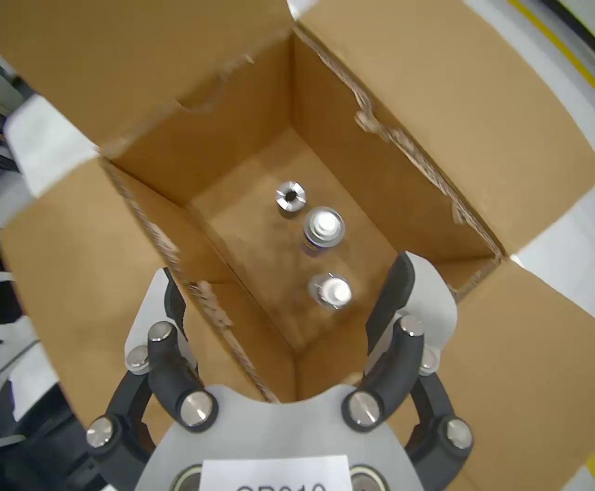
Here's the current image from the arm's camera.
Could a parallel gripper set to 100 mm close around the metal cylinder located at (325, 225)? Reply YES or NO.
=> YES.
